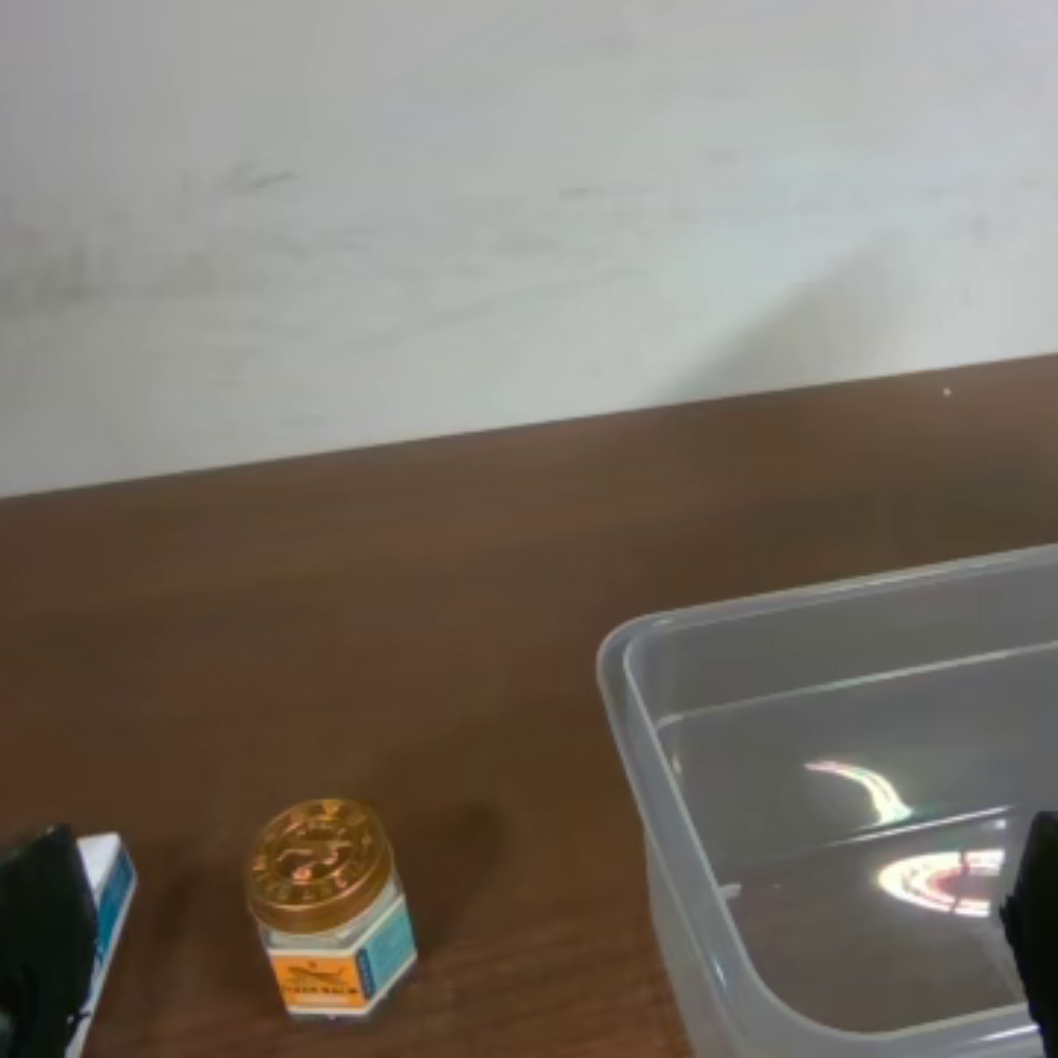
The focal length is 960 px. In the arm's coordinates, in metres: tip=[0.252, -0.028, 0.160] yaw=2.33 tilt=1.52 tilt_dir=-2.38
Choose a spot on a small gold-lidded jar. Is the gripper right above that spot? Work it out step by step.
Small gold-lidded jar: pixel (330, 903)
Going straight down, the gripper lands: below the picture
Offset right in the picture ~ -0.066 m
Offset up in the picture ~ 0.102 m
Picture right, in the arm's axes = (cos(yaw), sin(yaw)) = (cos(2.33), sin(2.33)) = (-0.688, 0.725)
Picture up, in the arm's axes = (-sin(yaw), cos(yaw)) = (-0.725, -0.688)
Move = offset right * picture right + offset up * picture up = -0.066 * (-0.688, 0.725) + 0.102 * (-0.725, -0.688) = (-0.029, -0.118) m
Target = tip + move = (0.252, -0.028) + (-0.029, -0.118) = (0.223, -0.146) m
Length of the move = sqrt((-0.029)**2 + (-0.118)**2) = 0.122 m
Lined up (within 0.02 m)? 0.122 >= 0.02, so no
